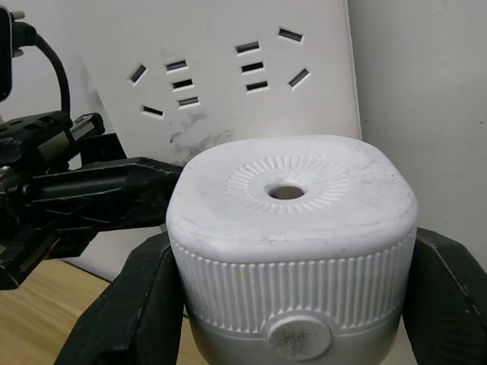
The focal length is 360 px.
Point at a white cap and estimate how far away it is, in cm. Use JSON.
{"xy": [290, 230], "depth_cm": 6.8}
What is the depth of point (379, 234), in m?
0.068
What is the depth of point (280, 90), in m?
0.117
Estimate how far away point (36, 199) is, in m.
0.138
